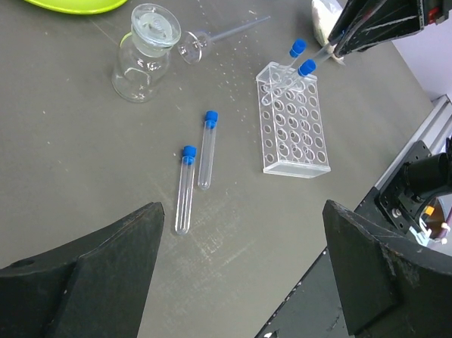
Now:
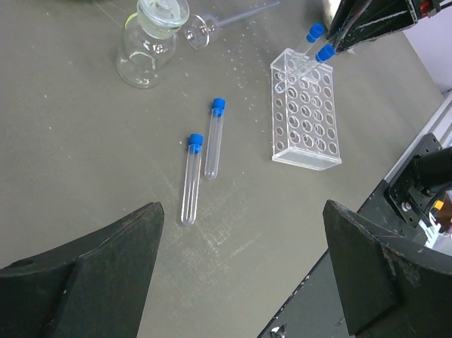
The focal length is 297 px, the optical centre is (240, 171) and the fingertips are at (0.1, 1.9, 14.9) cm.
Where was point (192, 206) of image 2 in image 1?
[185, 215]
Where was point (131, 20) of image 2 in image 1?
[126, 40]
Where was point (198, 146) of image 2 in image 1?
[192, 157]
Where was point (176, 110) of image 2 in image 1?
[170, 122]
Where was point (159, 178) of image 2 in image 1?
[154, 189]
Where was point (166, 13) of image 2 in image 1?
[159, 34]
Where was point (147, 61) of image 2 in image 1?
[141, 77]
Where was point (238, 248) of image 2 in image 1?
[231, 256]
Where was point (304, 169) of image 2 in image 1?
[294, 178]
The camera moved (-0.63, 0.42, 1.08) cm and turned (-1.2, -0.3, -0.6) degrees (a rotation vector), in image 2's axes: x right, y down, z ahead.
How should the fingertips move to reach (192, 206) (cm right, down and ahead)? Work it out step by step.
In image 1: (185, 215)
Lens distortion: small
With the camera's turn undone = (185, 215) rotated by (1.2, 0.3, 0.6) degrees = (186, 208)
Disparity in x = 186 - 192 = -6 px, too small to triangulate
Depth by eye ≈ 27.7 cm
Right of the camera = (x - centre x) · depth / focal length = (192 - 240) · 27.7 / 297 = -4.5 cm
Down from the camera = (y - centre y) · depth / focal length = (206 - 171) · 27.7 / 297 = 3.3 cm
Offset = (right, down, depth) - fingertips = (-4.5, 3.3, 27.7) - (0.1, 1.9, 14.9) = (-4.6, 1.4, 12.8) cm
Between the fingers? no
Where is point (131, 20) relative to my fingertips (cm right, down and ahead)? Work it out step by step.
In image 1: (126, 40)
Lens distortion: small
With the camera's turn undone = (126, 40) rotated by (1.2, 0.3, 0.6) degrees = (128, 32)
Disparity in y = 32 - 20 = 12 px
Pixels from centre = 32 - 171 = -139 px
Depth = (focal length · move down - pixels from centre · move ahead) / disparity = (297 · 0.42 - (-139) · 1.08) / 12 = (124.74 - (-150.12)) / 12 = 274.86 / 12 = 22.9 cm
Right of the camera ≈ -8.5 cm
Down from the camera ≈ -11.8 cm
Offset = (right, down, depth) - fingertips = (-8.5, -11.8, 22.9) - (0.1, 1.9, 14.9) = (-8.6, -13.7, 8.0) cm
Between the fingers? no
